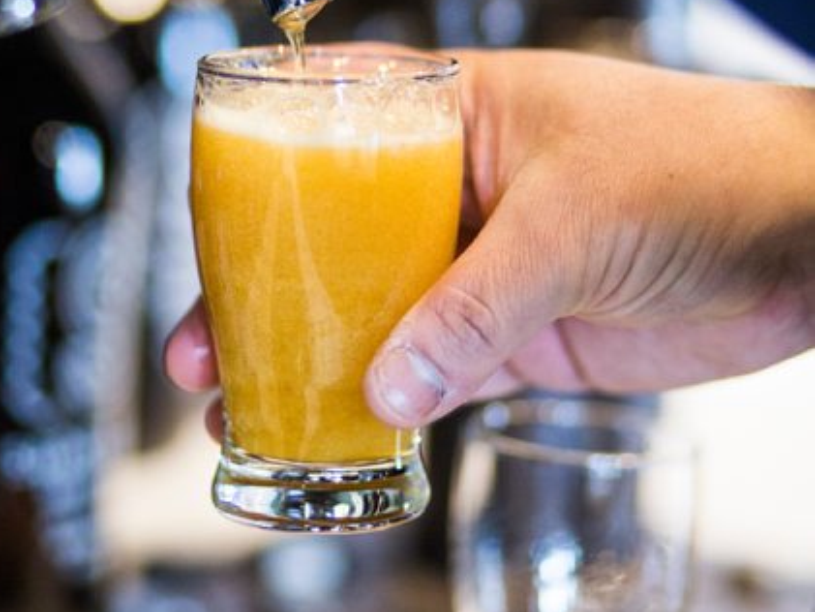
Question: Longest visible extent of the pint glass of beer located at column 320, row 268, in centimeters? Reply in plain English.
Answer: Based on the photo, the length of the pint glass of beer located at column 320, row 268 is estimated at 10.2 cm.

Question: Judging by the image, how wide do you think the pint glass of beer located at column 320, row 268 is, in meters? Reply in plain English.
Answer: The real width of the pint glass of beer located at column 320, row 268 is roughly 0.051 m.

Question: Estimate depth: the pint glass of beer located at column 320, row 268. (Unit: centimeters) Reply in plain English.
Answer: Along the camera's viewing axis, the pint glass of beer located at column 320, row 268 is 69.8 cm out.

